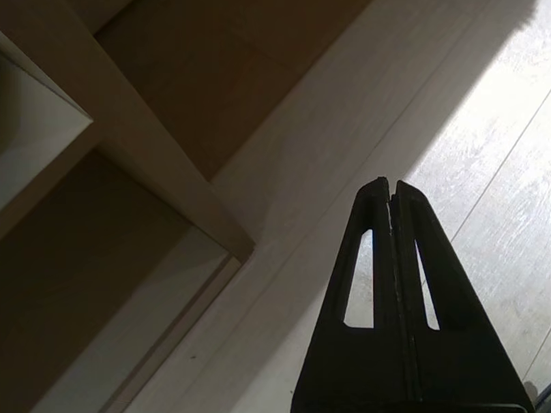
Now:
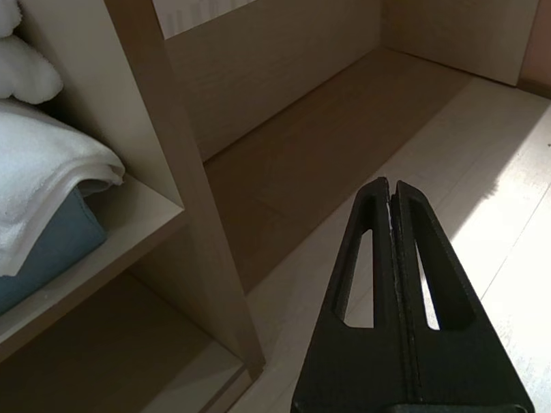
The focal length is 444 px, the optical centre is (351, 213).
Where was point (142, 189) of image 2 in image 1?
[25, 81]
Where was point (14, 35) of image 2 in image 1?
out of view
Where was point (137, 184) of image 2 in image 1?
[15, 71]
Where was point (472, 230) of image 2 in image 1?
[499, 76]
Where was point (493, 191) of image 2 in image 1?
[530, 20]
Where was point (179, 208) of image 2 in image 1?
[85, 118]
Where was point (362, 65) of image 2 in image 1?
out of view
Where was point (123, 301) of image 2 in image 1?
[80, 180]
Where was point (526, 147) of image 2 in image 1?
out of view
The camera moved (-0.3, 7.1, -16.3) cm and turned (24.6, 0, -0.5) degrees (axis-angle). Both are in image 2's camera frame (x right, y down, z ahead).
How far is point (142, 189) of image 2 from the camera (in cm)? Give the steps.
Match in image 1: (25, 81)
Lens distortion: small
Without the rotation = (25, 81) rotated by (-24.6, 0, 0.5) degrees = (36, 273)
Parallax in x = 36 - 142 = -106 px
Pixels from centre = 36 - 351 = -315 px
Depth = (focal length * move right - pixels from centre * move ahead) / parallax = (444 * (-0.3) - (-315) * (-16.3)) / (-106) = (-133.2 - 5134.5) / (-106) = -5267.7 / (-106) = 49.7 cm
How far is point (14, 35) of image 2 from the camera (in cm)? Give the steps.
Match in image 1: out of view, so can't triangulate
Depth ~ 45.4 cm
